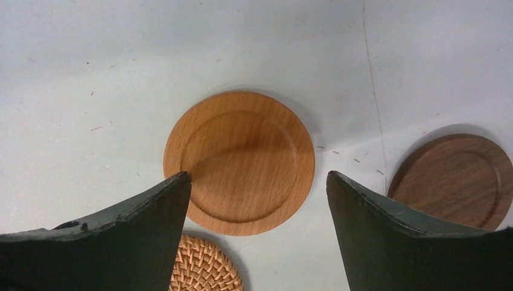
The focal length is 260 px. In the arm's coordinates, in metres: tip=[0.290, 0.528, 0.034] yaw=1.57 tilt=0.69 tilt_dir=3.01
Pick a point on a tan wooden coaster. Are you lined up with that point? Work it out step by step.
Tan wooden coaster: at (240, 161)
Spot straight below the gripper: (256, 172)
Error right in the picture ≈ -0.009 m
Error up in the picture ≈ 0.007 m
Picture right, in the arm's axes = (cos(yaw), sin(yaw)) = (cos(1.57), sin(1.57)) = (0.001, 1.000)
Picture up, in the arm's axes = (-sin(yaw), cos(yaw)) = (-1.000, 0.001)
Move = error right × picture right + error up × picture up = -0.009 × (0.001, 1.000) + 0.007 × (-1.000, 0.001) = (-0.007, -0.009) m
Target = tip + move = (0.290, 0.528) + (-0.007, -0.009) = (0.283, 0.519) m
Length of the move = √((-0.007)² + (-0.009)²) = 0.011 m
Lined up (within 0.02 m)? 0.011 < 0.02, so yes
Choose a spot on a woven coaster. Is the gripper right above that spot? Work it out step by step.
Woven coaster: at (202, 267)
Spot straight below the gripper: (256, 172)
Error right in the picture ≈ -0.035 m
Error up in the picture ≈ -0.064 m
Picture right, in the arm's axes = (cos(yaw), sin(yaw)) = (cos(1.57), sin(1.57)) = (0.001, 1.000)
Picture up, in the arm's axes = (-sin(yaw), cos(yaw)) = (-1.000, 0.001)
Move = error right × picture right + error up × picture up = -0.035 × (0.001, 1.000) + (-0.064) × (-1.000, 0.001) = (0.064, -0.035) m
Target = tip + move = (0.290, 0.528) + (0.064, -0.035) = (0.354, 0.493) m
Length of the move = √(0.064² + (-0.035)²) = 0.073 m
Lined up (within 0.02 m)? 0.073 ≥ 0.02, so no
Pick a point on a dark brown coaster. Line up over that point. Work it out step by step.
Dark brown coaster: at (455, 179)
Spot straight below the gripper: (256, 172)
Error right in the picture ≈ 0.134 m
Error up in the picture ≈ -0.009 m
Picture right, in the arm's axes = (cos(yaw), sin(yaw)) = (cos(1.57), sin(1.57)) = (0.001, 1.000)
Picture up, in the arm's axes = (-sin(yaw), cos(yaw)) = (-1.000, 0.001)
Move = error right × picture right + error up × picture up = 0.134 × (0.001, 1.000) + (-0.009) × (-1.000, 0.001) = (0.009, 0.134) m
Target = tip + move = (0.290, 0.528) + (0.009, 0.134) = (0.299, 0.662) m
Length of the move = √(0.009² + 0.134²) = 0.134 m
Lined up to begin with (within 0.02 m)? 0.134 ≥ 0.02, so no
